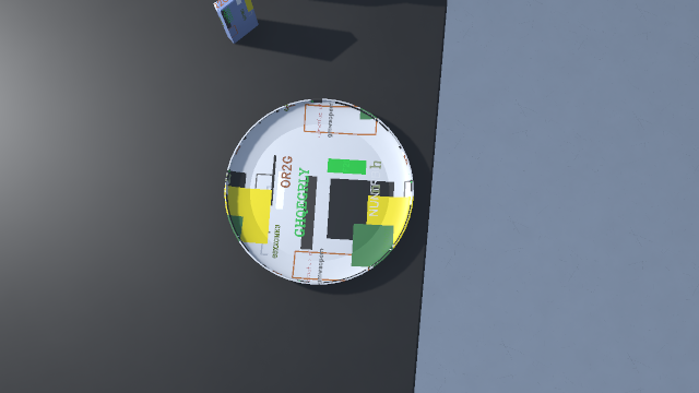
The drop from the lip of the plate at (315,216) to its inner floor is 1.0 centimetres.
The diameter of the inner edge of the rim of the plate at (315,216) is 16.6 centimetres.
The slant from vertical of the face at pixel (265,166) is 90 deg.
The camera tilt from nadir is 10 deg.
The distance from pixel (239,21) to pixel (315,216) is 18.9 centimetres.
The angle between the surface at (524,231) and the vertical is 90 deg.
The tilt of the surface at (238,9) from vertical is 0 deg.
